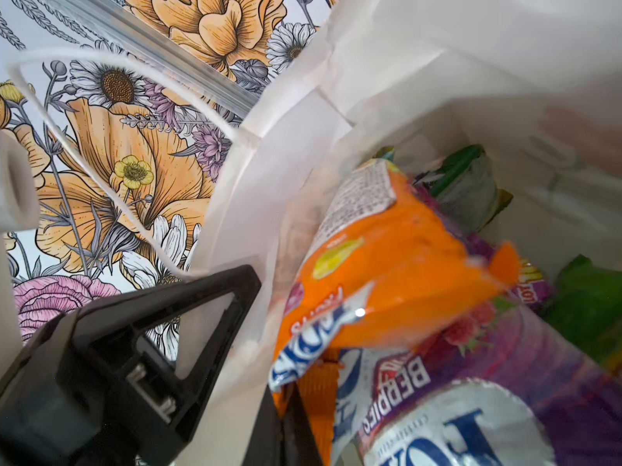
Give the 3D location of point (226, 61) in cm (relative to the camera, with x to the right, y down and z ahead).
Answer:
(-17.4, -32.3, 53.0)

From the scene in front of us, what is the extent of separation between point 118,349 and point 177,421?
38 millimetres

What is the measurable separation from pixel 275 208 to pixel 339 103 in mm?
55

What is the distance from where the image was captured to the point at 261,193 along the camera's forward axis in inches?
5.06

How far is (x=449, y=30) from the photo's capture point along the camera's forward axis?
9.5cm

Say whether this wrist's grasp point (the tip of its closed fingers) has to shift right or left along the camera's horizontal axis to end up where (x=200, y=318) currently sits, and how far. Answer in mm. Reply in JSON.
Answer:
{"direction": "left", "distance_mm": 43}

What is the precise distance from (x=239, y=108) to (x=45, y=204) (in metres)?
0.424

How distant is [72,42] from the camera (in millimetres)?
409

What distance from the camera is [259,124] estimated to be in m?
0.110

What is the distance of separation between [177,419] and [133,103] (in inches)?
21.96

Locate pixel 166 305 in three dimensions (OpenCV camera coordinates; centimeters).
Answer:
(-6.2, 2.9, 10.4)

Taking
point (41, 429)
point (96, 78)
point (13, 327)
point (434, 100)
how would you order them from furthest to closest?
1. point (96, 78)
2. point (434, 100)
3. point (13, 327)
4. point (41, 429)

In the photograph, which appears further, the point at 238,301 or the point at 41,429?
the point at 238,301

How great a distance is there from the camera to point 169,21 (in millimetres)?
452

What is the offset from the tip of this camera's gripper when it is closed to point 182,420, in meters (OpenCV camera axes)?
(-0.044, 0.021, 0.013)

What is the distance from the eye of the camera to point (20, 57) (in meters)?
0.364

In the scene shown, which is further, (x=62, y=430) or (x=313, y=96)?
(x=313, y=96)

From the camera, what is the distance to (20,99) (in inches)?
14.30

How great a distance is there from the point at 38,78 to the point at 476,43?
0.586m

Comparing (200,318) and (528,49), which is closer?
(528,49)

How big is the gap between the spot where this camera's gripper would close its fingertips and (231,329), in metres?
0.047

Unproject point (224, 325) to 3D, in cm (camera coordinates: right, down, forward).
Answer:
(-4.5, 4.5, 12.8)

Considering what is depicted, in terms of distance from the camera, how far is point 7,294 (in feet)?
0.281

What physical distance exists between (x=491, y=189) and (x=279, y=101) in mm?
177

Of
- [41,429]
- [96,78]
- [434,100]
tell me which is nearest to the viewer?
[41,429]

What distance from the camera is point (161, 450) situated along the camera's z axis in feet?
0.313

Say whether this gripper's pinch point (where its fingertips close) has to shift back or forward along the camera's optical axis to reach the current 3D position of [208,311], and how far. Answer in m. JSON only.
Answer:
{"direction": "forward", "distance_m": 0.035}
